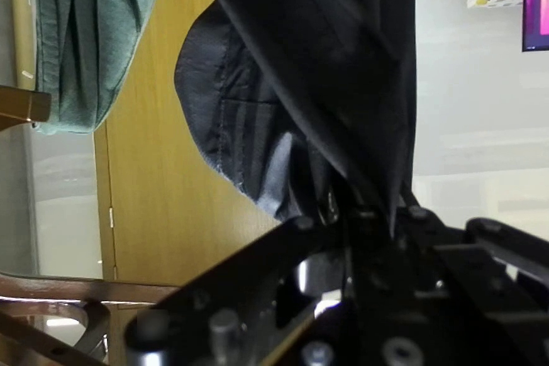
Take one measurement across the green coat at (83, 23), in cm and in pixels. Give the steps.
Real size ≈ 9.4 cm
Opposite edges: (36, 23), (146, 23)
Size in the image = 146 - 36 = 110 px
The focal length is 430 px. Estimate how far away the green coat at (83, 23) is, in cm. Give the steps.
Distance from the camera = focal length × real size / size in the image = 430 × 9.4 / 110 = 36.7 cm
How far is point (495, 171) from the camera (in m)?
2.264
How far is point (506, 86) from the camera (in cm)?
224.2
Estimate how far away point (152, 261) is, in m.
2.158
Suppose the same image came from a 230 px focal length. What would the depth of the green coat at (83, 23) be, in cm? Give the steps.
Distance from the camera = focal length × real size / size in the image = 230 × 9.4 / 110 = 19.7 cm
